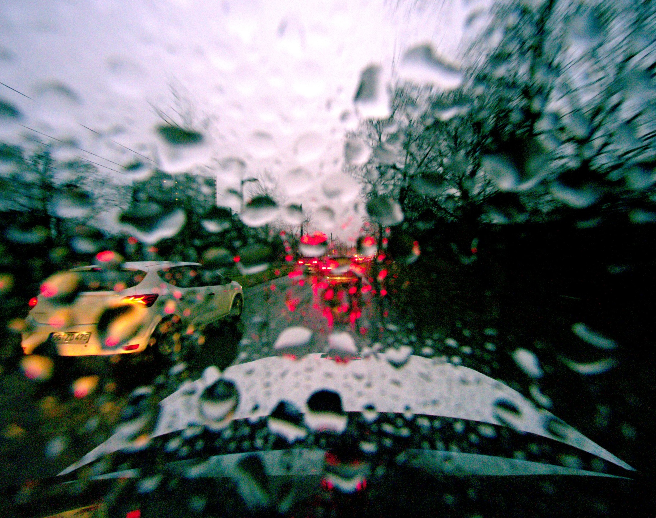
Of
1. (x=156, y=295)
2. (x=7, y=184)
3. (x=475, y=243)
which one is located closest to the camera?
(x=156, y=295)

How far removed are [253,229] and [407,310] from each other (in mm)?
38132

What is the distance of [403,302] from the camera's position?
295 inches

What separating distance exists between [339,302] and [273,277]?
917cm

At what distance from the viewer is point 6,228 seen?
69.5 ft

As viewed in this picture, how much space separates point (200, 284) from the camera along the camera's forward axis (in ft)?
16.3

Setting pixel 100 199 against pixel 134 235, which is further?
pixel 134 235

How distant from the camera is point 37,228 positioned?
28.1 meters

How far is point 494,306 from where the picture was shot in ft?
16.5

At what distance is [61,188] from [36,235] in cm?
550

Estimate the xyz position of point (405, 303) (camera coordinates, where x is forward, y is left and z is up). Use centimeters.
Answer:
(728, -224, -126)

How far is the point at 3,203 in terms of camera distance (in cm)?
2123

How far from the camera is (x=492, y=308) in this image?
4972 millimetres

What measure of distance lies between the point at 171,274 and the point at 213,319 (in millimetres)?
1392

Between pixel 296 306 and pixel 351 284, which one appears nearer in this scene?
pixel 296 306

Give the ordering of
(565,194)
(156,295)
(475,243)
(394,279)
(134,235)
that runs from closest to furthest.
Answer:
(156,295)
(565,194)
(475,243)
(394,279)
(134,235)

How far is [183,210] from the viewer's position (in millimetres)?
10075

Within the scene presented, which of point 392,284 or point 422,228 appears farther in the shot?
point 422,228

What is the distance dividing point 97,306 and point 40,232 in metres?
37.4

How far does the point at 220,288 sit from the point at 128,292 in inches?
90.5

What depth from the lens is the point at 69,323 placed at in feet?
9.82

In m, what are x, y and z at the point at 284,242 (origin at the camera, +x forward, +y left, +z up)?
(61.83, 10.00, 4.04)

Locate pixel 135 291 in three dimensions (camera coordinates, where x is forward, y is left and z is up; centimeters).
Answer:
(351, 251, -42)
